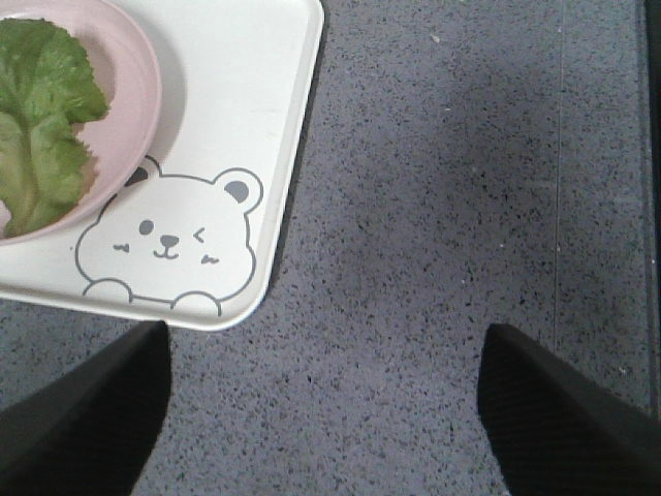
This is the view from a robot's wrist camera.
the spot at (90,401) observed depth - 81 millimeters
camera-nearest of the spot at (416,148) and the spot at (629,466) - the spot at (629,466)
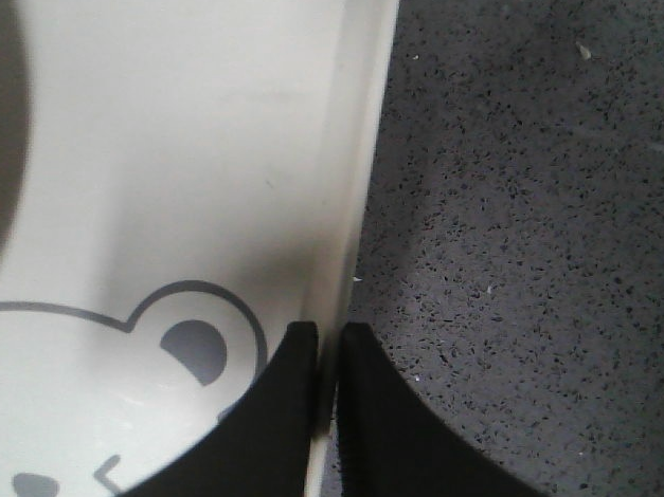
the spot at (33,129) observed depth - 148 millimeters
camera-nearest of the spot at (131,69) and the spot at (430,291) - the spot at (131,69)
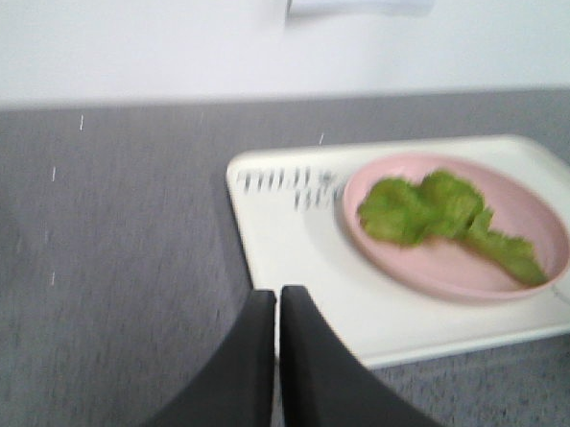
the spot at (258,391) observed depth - 74 millimeters
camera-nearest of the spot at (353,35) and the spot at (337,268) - the spot at (337,268)
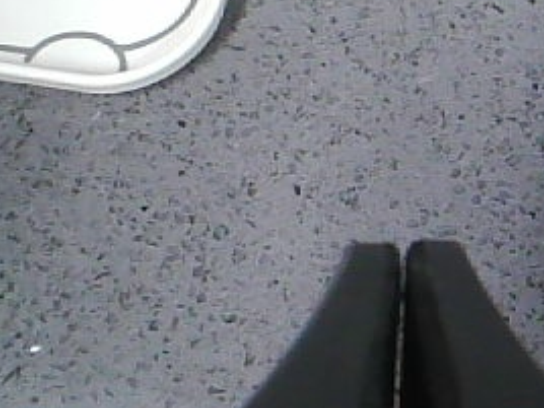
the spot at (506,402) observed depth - 83 millimeters
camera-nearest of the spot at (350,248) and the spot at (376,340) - the spot at (376,340)
